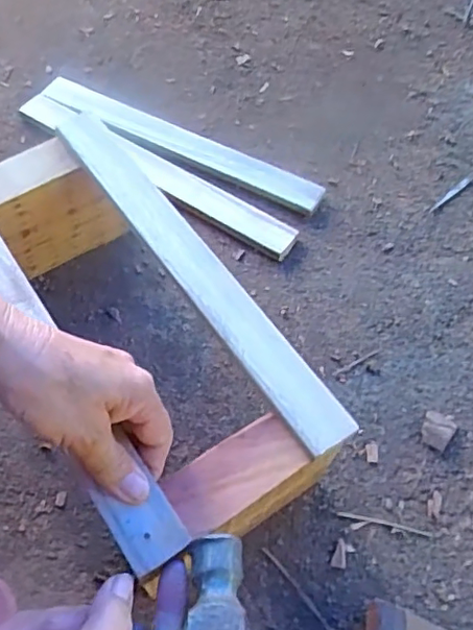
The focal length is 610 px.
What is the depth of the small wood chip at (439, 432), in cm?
48.0
